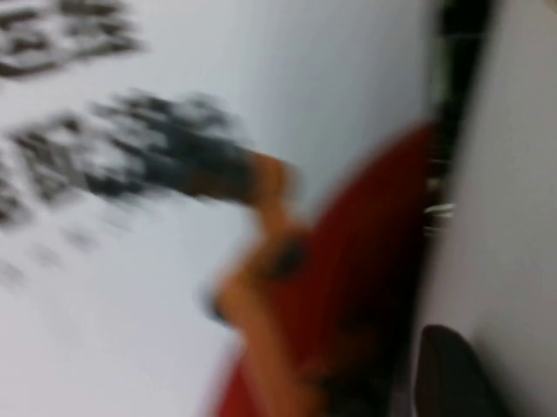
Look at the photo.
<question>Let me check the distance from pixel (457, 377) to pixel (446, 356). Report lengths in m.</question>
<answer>0.007 m</answer>
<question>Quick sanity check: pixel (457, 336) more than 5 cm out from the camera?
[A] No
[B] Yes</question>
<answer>B</answer>
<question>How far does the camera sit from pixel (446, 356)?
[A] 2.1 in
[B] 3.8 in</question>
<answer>B</answer>
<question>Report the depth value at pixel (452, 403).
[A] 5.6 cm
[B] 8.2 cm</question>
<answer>B</answer>
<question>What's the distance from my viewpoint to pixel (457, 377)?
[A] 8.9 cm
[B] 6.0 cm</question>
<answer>A</answer>
